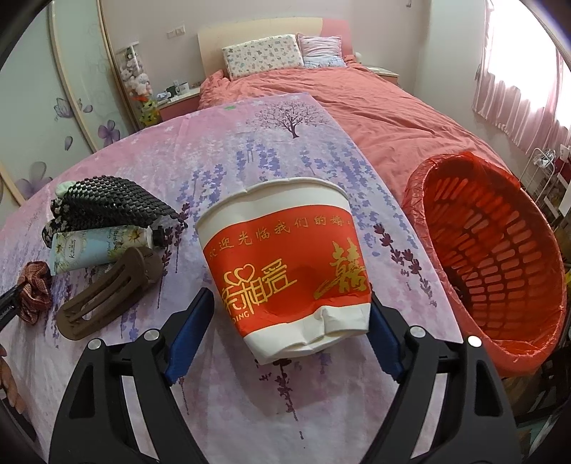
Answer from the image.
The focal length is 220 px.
[request] width of the paper cup? Measure in cm. Tell me briefly.
[reply] Something like 6.6 cm.
[request] Is the lavender-print sheet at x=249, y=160 nearer the camera than the paper cup, or is it the reverse? Answer in a sentence.
[reply] The nearer one is the paper cup.
